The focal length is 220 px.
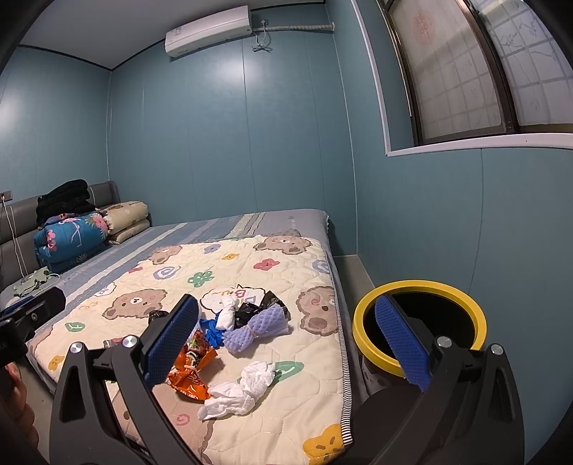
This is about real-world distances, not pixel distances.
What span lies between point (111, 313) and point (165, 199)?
178.1cm

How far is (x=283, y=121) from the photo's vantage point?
172.2cm

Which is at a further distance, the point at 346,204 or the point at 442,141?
the point at 346,204

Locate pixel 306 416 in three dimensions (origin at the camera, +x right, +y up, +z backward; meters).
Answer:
(0.024, -0.234, -0.205)

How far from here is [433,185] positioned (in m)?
0.592

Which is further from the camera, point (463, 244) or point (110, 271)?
point (110, 271)

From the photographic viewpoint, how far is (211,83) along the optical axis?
165.6cm

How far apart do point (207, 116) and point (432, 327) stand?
2.171 metres

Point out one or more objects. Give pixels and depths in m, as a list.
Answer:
- crumpled white tissue [240, 391]: 0.238 m
- yellow-rimmed black bin [449, 316]: 0.365 m
- orange snack wrapper [191, 372]: 0.261 m

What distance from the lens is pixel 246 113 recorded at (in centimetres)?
172.3

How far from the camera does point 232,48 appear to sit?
1.534 metres

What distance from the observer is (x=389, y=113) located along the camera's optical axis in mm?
907

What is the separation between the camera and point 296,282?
0.589 m

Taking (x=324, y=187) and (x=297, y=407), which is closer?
(x=297, y=407)

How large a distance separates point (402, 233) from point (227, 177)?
154.0cm

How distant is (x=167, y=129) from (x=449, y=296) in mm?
2422

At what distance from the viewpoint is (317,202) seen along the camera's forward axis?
6.199ft

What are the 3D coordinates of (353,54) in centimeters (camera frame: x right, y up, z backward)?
(44.5, 119.9, -107.3)
